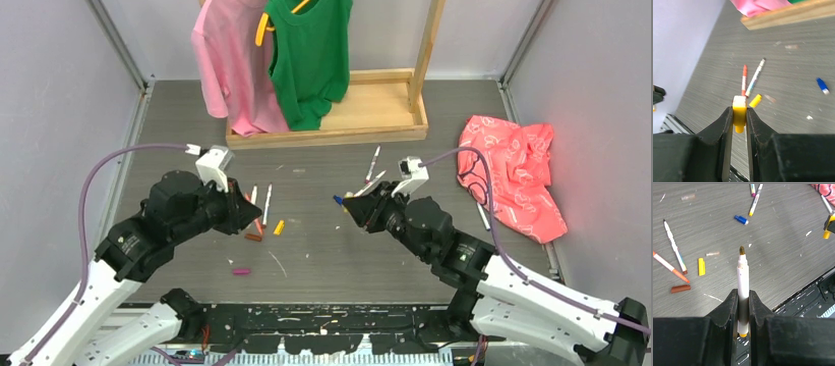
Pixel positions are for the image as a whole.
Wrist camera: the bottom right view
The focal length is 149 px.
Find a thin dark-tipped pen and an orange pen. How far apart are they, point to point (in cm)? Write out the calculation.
Thin dark-tipped pen: pixel (674, 246), depth: about 33.6 cm
Orange pen: pixel (661, 261), depth: about 32.4 cm
Gap across the image: about 4.1 cm
Depth gap = 33.6 - 32.4 = 1.2 cm
Straight-line distance = sqrt(gap across the image^2 + depth gap^2) = sqrt(4.1^2 + 1.2^2) = 4.3 cm
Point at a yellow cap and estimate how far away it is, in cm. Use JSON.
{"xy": [701, 266], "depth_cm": 35.3}
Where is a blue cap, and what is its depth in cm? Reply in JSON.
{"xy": [741, 220], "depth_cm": 40.5}
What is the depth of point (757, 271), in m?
0.420
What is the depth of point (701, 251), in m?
0.367
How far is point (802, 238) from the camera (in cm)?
50.0
